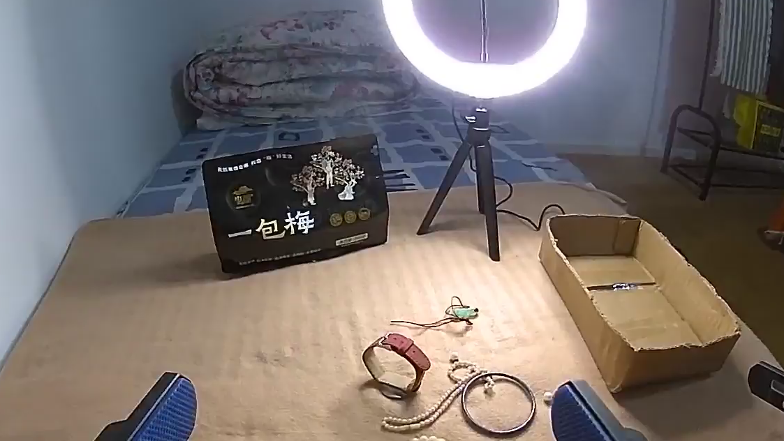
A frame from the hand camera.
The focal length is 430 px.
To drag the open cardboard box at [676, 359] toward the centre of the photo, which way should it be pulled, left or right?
Left.

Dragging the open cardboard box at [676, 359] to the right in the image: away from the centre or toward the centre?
Away from the centre.

